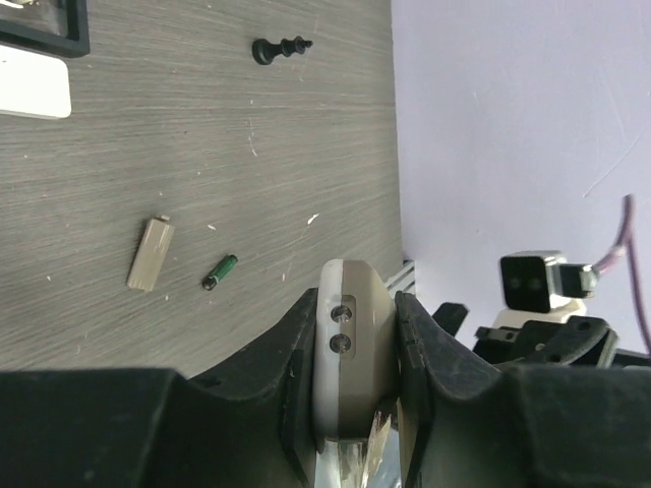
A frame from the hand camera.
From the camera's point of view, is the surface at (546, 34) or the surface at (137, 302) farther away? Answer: surface at (546, 34)
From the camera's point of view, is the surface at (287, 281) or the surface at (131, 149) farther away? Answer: surface at (287, 281)
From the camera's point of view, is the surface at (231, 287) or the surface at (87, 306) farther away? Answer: surface at (231, 287)
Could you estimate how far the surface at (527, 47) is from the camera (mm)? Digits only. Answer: 657
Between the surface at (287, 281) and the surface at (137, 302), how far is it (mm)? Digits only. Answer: 193
